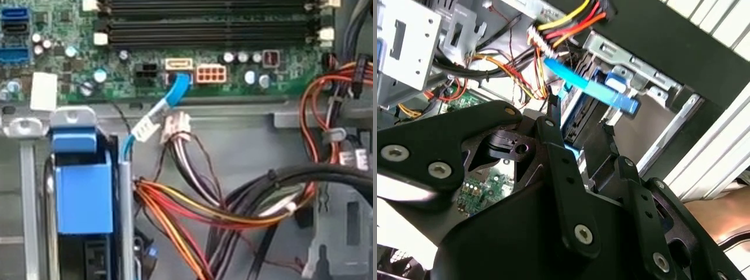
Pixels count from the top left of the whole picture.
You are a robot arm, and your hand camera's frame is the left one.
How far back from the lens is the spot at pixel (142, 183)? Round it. 0.31 m
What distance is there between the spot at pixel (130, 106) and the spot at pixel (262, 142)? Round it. 0.10 m
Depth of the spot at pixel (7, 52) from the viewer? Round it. 0.32 m
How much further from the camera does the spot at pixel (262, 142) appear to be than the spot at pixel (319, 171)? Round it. 0.07 m
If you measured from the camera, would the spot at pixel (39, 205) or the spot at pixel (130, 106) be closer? the spot at pixel (39, 205)
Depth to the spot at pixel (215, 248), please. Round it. 0.30 m
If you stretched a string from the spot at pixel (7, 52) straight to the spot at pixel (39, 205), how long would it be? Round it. 0.16 m
